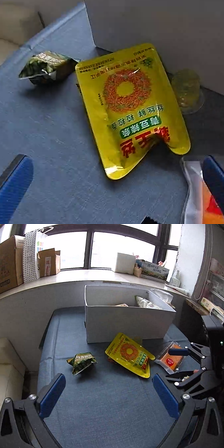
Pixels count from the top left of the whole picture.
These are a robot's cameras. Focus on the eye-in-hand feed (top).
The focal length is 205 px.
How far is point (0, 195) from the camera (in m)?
0.069
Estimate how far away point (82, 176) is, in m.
0.172
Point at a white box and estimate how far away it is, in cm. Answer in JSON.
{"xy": [212, 40], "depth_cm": 17.0}
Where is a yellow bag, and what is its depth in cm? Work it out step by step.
Pixel: (136, 107)
Opposite edges: (89, 123), (176, 97)
Size in the image = sqrt((176 - 89)^2 + (123 - 97)^2) = 91 px
Actual size: about 8.3 cm
Distance = focal length * actual size / size in the image = 205 * 8.3 / 91 = 18.7 cm
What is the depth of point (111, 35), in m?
0.252
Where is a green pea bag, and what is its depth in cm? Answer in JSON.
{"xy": [46, 67], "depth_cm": 22.3}
